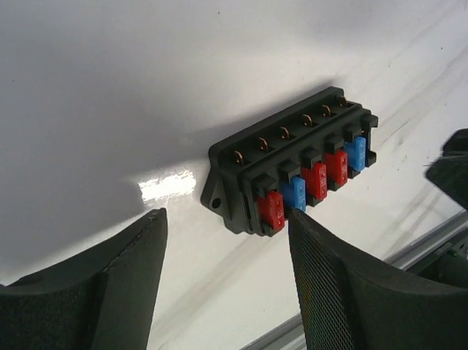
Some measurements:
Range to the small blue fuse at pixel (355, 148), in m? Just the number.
0.18
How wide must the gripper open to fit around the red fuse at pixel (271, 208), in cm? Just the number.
1
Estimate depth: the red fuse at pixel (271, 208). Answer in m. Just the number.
0.16
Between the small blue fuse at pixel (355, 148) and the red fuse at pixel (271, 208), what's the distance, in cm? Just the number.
6
